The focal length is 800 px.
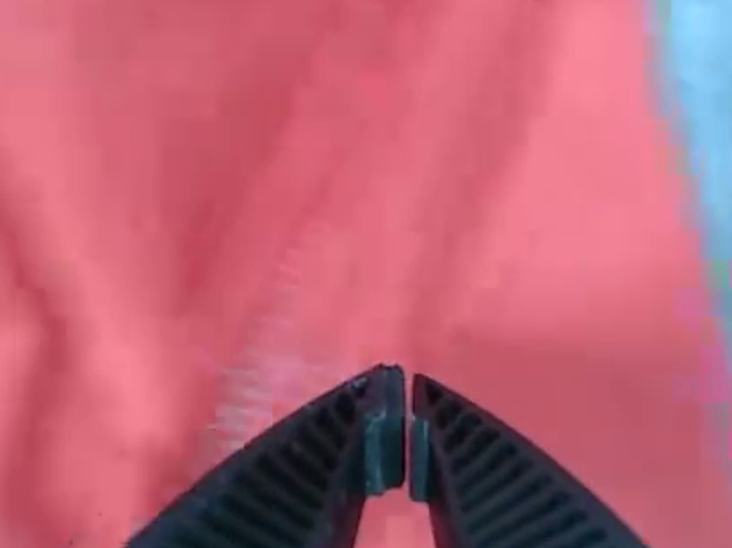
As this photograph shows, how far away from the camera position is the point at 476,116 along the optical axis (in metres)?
0.14

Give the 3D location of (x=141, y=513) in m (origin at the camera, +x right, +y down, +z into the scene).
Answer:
(-0.039, 0.042, 0.147)

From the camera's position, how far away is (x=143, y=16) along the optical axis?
0.431ft

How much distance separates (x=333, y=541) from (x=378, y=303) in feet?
0.17

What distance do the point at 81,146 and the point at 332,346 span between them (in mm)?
51

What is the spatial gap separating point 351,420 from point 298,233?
3.6cm

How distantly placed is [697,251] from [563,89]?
4.1 cm

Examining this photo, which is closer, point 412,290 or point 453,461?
point 453,461

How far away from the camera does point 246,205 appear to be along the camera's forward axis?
0.449 ft

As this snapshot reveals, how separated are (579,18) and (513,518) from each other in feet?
0.28

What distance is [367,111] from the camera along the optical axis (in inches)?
5.47

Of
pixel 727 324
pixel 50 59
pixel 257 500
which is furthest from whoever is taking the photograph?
pixel 727 324

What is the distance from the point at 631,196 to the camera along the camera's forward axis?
143 millimetres

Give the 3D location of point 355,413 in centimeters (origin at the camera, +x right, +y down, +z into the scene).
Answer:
(-0.2, 2.1, 12.1)

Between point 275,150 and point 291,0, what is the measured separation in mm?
24

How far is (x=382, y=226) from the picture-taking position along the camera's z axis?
14.3cm

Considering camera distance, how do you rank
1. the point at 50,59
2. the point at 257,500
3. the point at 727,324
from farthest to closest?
the point at 727,324
the point at 50,59
the point at 257,500

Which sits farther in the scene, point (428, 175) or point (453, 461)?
point (428, 175)

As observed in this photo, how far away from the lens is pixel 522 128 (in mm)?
139

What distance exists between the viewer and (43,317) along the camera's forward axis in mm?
138

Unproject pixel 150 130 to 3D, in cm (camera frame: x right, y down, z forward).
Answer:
(-3.4, -2.3, 13.2)

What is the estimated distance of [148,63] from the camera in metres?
0.13
